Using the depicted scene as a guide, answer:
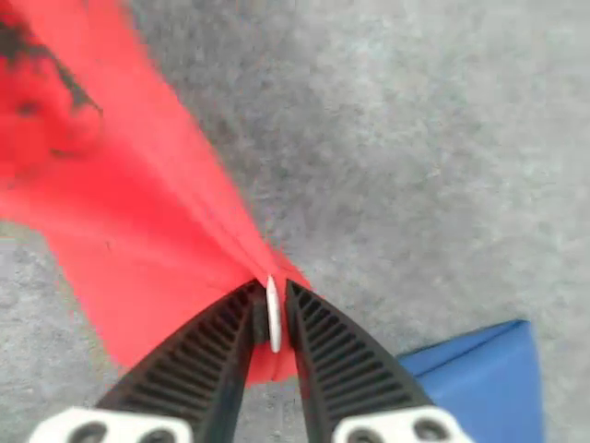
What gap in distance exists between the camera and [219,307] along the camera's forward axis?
0.380ft

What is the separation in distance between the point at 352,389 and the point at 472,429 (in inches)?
11.86

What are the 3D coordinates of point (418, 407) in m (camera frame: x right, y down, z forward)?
(0.022, 0.036, 0.081)

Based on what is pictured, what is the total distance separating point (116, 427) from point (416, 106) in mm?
287

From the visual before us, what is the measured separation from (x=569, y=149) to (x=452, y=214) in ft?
0.397

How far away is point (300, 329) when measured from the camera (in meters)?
0.110

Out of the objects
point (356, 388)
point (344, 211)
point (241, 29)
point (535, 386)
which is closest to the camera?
point (356, 388)

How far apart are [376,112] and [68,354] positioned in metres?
0.258

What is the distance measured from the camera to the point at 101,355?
0.870 feet

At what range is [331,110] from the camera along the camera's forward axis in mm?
289

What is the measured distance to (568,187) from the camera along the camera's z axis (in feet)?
1.157

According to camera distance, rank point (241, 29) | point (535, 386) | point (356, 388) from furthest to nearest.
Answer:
point (535, 386)
point (241, 29)
point (356, 388)

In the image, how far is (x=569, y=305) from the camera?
369 millimetres

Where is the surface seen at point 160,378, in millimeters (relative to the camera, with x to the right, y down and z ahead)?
(-30, 33, 87)

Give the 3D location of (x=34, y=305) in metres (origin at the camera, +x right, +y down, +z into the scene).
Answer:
(-0.163, 0.050, 0.253)

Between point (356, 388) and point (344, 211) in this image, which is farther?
point (344, 211)

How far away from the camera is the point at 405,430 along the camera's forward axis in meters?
0.073

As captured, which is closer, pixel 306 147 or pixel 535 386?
pixel 306 147

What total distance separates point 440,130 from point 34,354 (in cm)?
31.2

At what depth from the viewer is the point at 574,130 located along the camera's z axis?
34.7 centimetres

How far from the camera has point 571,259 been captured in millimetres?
363

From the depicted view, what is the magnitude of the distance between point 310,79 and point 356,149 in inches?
2.27
